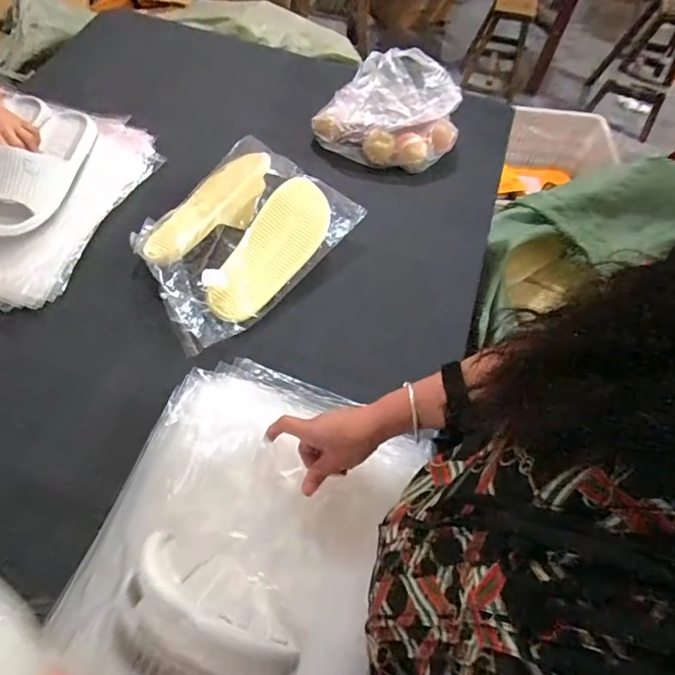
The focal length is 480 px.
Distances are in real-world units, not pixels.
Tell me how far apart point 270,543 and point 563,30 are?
275.5cm

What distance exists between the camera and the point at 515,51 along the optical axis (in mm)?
2172

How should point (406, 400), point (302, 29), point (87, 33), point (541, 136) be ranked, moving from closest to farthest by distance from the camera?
point (406, 400) < point (87, 33) < point (302, 29) < point (541, 136)

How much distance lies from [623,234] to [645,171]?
150mm

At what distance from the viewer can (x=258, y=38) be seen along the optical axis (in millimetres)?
1382

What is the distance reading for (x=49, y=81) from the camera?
1212 millimetres

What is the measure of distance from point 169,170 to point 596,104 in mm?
1862

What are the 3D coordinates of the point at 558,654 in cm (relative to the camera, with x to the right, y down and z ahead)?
(9.2, 13.3, 21.5)

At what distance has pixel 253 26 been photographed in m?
1.364

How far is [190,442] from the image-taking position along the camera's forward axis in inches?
22.47

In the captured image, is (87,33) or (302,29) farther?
(302,29)

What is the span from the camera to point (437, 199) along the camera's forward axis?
36.10 inches

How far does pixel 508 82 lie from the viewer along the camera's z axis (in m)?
2.289

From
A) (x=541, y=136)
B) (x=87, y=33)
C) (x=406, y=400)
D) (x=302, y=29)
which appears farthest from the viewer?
(x=541, y=136)

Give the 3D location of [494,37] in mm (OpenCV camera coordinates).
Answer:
(675, -1298, 1991)

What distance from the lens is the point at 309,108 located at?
4.048ft

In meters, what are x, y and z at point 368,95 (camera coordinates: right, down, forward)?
(0.056, -0.440, 0.837)

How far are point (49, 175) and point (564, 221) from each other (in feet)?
3.683

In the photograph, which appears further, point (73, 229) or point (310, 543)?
point (73, 229)

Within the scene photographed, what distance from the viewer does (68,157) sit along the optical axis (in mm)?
788

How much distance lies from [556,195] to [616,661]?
1184 millimetres

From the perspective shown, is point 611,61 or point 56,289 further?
point 611,61

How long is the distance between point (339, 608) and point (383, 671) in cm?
13.8
